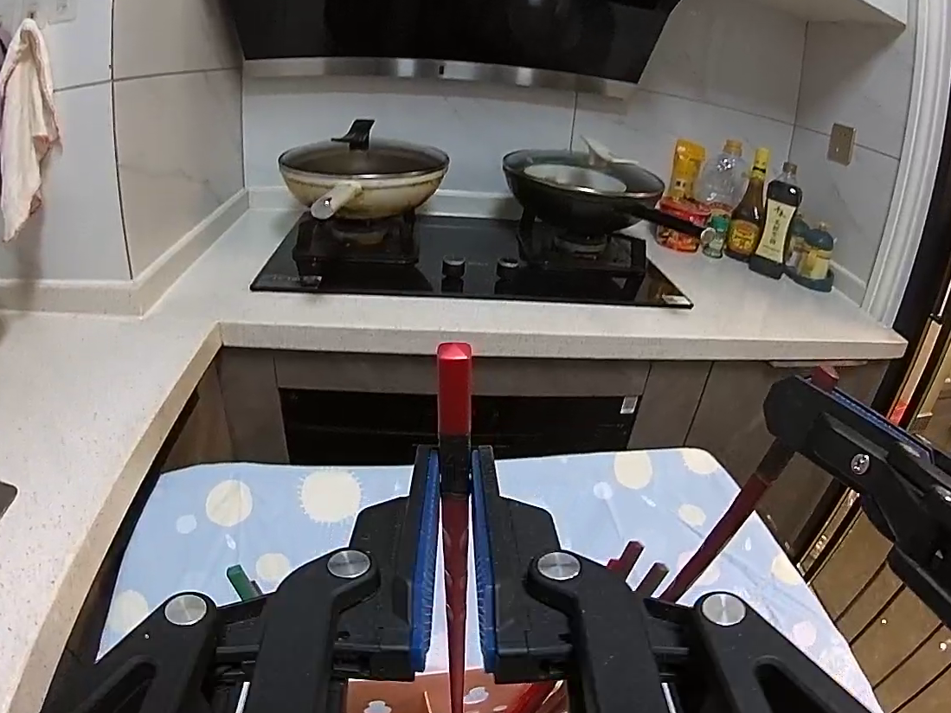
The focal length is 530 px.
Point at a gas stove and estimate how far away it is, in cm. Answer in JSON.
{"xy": [339, 246], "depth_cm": 96.2}
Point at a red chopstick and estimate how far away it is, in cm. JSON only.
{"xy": [454, 356], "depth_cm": 10.8}
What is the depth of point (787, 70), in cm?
112.2
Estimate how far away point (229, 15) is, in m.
0.94
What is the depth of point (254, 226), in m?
1.10
